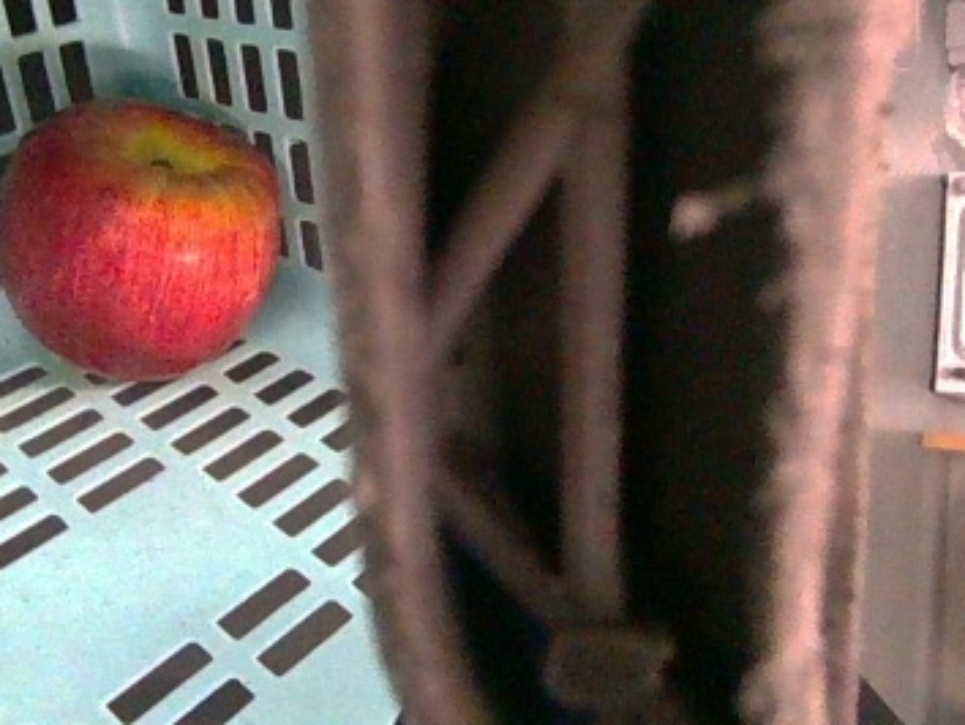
the apple near 134,211 - width: 7.2 cm.
the apple near 134,211 distance from viewpoint: 28.1 cm.
distance from the apple near 134,211 to the basket near 1,625: 10.5 cm.
